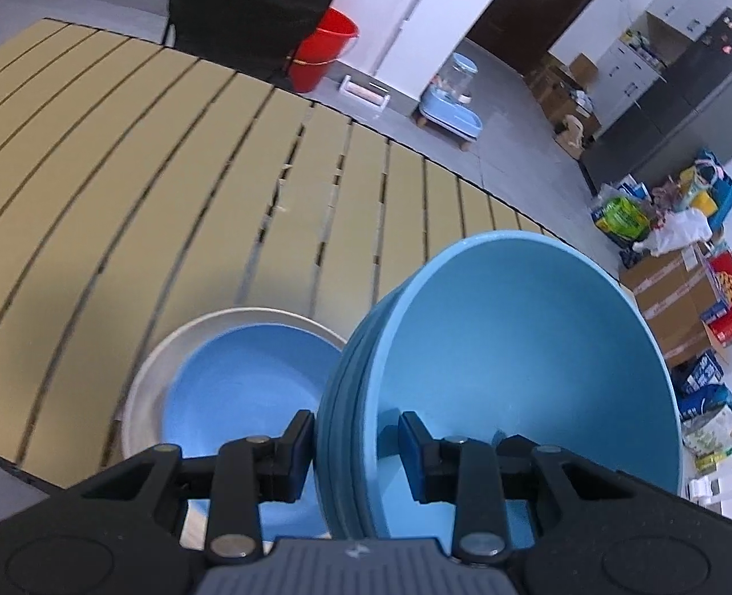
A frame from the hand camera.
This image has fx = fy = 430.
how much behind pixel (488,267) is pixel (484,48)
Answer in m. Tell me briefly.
Just about 3.19 metres.
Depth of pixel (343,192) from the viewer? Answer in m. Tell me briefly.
Somewhere near 0.47 metres.
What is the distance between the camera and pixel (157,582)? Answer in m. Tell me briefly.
It's about 0.05 metres away.
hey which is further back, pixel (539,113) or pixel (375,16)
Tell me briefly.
Farther: pixel (539,113)
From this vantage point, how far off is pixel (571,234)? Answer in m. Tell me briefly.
1.97 metres from the camera.
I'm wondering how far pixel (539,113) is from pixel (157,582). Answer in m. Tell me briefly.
3.56 metres or so.
